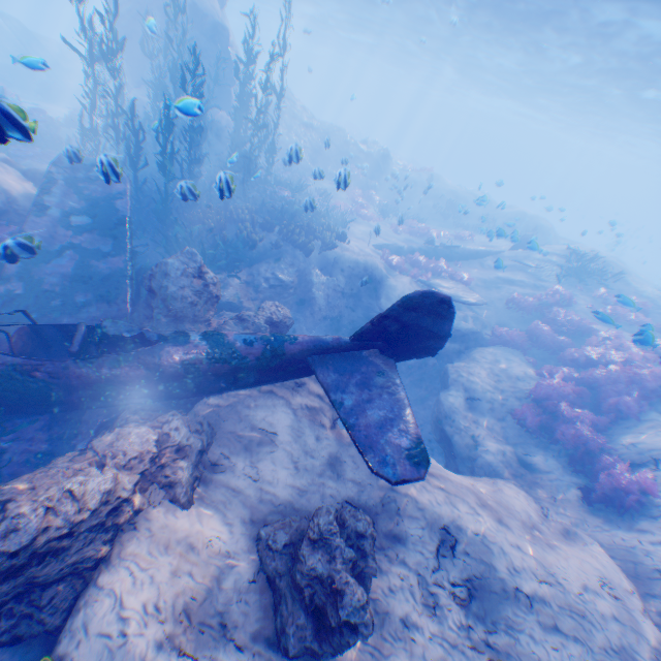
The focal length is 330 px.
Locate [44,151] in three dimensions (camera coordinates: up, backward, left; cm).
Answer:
(871, -1606, 1388)

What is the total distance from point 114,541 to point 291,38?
77916 millimetres

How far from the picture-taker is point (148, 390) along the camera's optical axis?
5.52m

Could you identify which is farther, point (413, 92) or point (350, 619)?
point (413, 92)

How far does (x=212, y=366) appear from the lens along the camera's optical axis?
5570 mm

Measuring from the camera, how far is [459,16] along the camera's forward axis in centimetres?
2216

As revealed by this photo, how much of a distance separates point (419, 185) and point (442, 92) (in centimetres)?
4278

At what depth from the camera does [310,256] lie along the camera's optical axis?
14289mm

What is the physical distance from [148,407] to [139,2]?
916 inches

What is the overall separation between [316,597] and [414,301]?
4397 millimetres

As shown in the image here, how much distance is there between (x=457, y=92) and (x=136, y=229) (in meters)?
60.4

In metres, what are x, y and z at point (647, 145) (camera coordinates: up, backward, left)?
(22.98, -40.97, -39.24)

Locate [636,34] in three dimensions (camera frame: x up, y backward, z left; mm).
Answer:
(14759, -16484, -15274)

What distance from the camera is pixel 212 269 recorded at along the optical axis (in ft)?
37.1

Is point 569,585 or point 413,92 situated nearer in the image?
point 569,585

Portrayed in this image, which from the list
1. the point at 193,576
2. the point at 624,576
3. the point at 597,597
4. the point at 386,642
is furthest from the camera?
the point at 624,576

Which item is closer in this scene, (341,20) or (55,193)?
(55,193)

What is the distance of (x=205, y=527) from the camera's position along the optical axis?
449 cm

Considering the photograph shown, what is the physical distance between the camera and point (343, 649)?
364cm

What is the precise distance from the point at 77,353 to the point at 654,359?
17218 millimetres

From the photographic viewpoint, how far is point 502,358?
13375mm

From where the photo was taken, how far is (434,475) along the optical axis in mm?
6160

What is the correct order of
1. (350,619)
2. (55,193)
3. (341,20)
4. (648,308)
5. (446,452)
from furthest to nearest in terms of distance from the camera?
(341,20) → (648,308) → (446,452) → (55,193) → (350,619)
